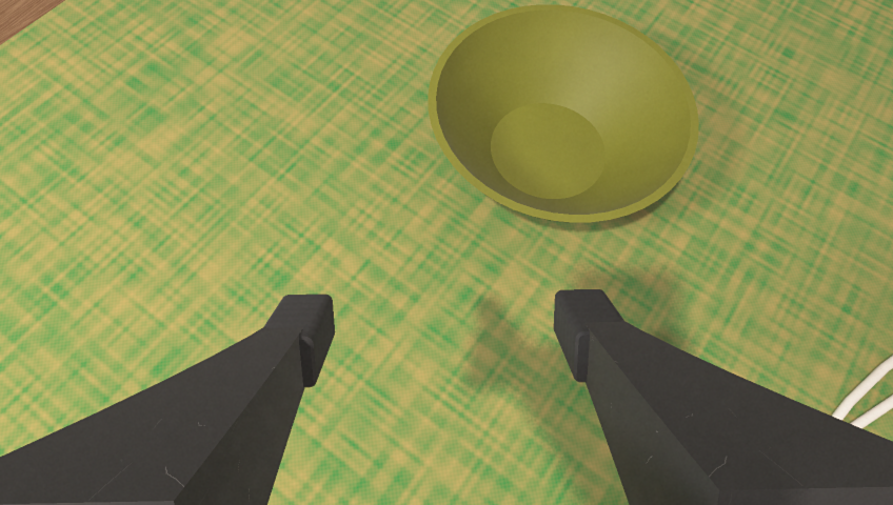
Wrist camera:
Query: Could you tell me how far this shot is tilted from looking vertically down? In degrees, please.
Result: about 25 degrees
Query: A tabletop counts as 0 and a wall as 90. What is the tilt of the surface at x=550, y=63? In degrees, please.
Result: about 49 degrees
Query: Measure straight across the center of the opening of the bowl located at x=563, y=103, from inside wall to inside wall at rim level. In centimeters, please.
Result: about 14.9 centimeters
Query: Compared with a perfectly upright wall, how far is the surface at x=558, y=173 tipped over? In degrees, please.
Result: about 90 degrees
